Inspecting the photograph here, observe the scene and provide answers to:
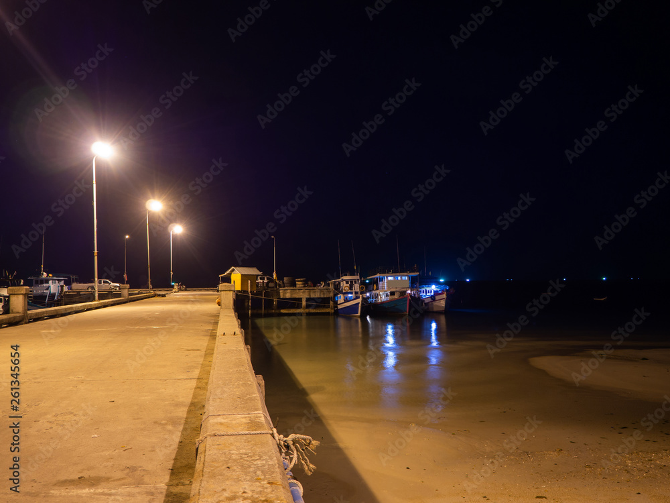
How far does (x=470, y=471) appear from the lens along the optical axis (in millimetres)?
8367

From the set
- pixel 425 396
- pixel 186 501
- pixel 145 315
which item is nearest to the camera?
pixel 186 501

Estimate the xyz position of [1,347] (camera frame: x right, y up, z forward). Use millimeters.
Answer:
(-7617, -2182, 10070)

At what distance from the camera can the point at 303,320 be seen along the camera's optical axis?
41562 millimetres

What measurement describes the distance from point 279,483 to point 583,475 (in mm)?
7903

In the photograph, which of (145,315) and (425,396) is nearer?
(425,396)

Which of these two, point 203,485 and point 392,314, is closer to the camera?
point 203,485

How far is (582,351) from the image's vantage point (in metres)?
23.6

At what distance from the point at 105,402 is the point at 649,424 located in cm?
1249

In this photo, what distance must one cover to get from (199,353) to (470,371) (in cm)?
1197

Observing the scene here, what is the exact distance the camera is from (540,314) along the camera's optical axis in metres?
51.2

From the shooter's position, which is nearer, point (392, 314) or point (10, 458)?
point (10, 458)

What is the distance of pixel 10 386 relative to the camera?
21.4 ft

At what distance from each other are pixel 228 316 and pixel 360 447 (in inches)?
282

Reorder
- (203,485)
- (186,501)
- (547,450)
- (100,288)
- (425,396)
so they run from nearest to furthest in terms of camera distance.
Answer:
(203,485), (186,501), (547,450), (425,396), (100,288)

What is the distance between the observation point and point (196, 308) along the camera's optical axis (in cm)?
2128

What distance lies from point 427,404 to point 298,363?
27.4 ft

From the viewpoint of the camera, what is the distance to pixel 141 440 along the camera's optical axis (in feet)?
14.7

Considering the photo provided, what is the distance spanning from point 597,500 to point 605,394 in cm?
795

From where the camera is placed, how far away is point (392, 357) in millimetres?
21625

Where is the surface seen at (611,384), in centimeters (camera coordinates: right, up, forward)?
(958, -461, 1528)

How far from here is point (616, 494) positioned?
294 inches

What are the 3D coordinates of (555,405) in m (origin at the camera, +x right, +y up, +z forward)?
(6.41, -4.46, 12.80)
